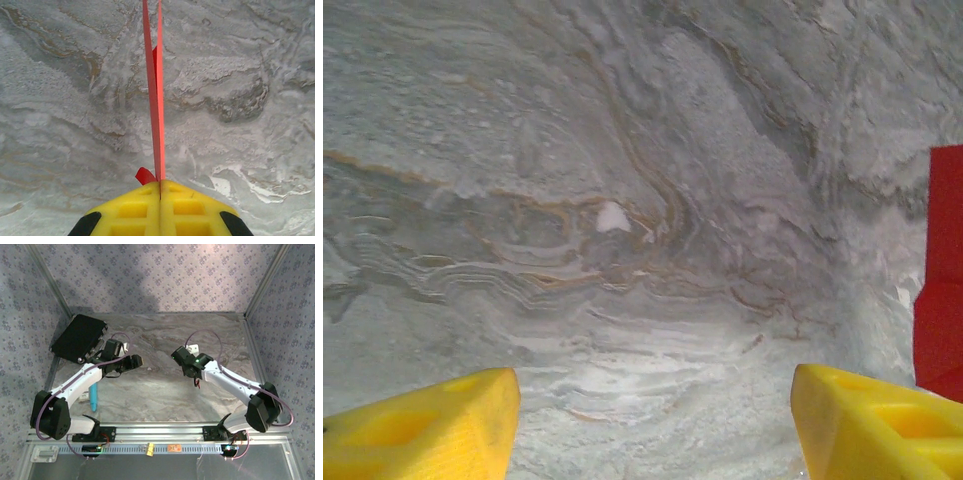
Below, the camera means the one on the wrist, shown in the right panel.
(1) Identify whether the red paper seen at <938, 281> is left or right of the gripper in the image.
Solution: Right
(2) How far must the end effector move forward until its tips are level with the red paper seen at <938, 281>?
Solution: 18.6 centimetres
